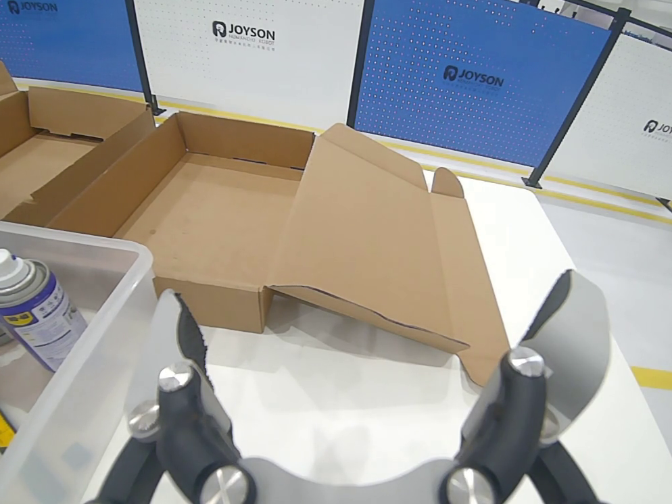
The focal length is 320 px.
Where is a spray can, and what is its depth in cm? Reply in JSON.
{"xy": [22, 292], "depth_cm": 19.9}
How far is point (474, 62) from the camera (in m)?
1.989
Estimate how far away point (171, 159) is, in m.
0.472
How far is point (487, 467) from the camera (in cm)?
6.4
